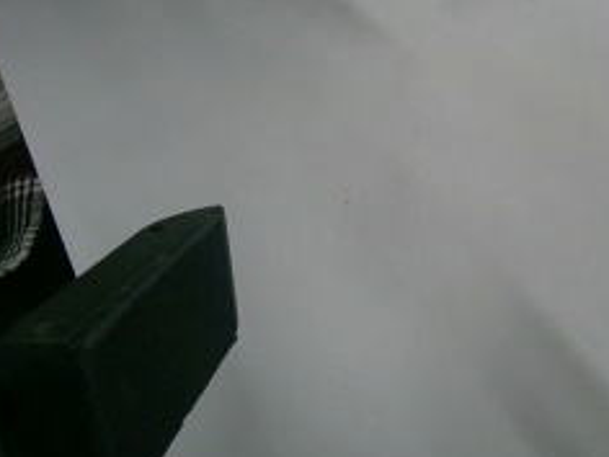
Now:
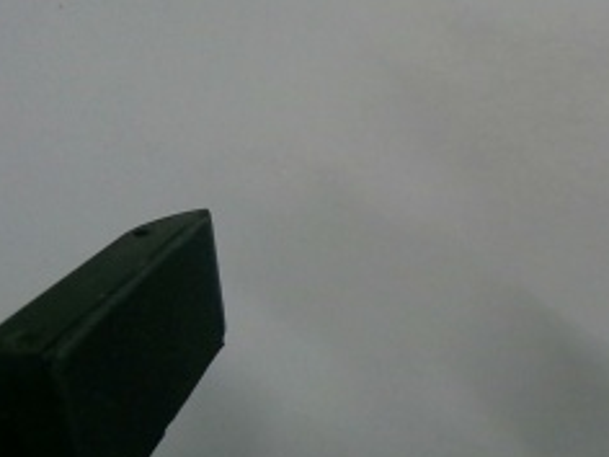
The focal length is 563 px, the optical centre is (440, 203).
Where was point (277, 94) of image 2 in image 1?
[588, 405]
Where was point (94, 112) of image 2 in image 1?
[369, 358]
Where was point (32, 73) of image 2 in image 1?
[307, 280]
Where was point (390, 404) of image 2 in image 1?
out of view
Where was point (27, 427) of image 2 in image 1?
on the gripper
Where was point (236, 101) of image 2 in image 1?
[537, 400]
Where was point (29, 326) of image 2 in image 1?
on the gripper
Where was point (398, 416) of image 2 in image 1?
out of view
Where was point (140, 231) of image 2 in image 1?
on the gripper
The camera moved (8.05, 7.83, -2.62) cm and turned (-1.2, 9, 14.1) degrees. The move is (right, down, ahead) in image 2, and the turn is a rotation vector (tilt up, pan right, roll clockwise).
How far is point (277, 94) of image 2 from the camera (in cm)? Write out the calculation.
In image 1: (588, 405)
Lens distortion: small
With the camera's turn undone = (588, 405) rotated by (1.2, -9, -14.1) degrees = (538, 356)
Shift in y = 356 - 94 = 262 px
Pixels from centre = 356 - 203 = 153 px
Depth = (focal length × move down - pixels from centre × move ahead) / shift = (563 × 7.83 - 153 × (-2.62)) / 262 = (4408.29 - (-400.86)) / 262 = 4809.15 / 262 = 18.4 cm
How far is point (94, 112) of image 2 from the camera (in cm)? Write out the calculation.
In image 1: (369, 358)
Lens distortion: small
With the camera's turn undone = (369, 358) rotated by (1.2, -9, -14.1) degrees = (318, 373)
Shift in y = 373 - 112 = 261 px
Pixels from centre = 373 - 203 = 170 px
Depth = (focal length × move down - pixels from centre × move ahead) / shift = (563 × 7.83 - 170 × (-2.62)) / 261 = (4408.29 - (-445.4)) / 261 = 4853.69 / 261 = 18.6 cm
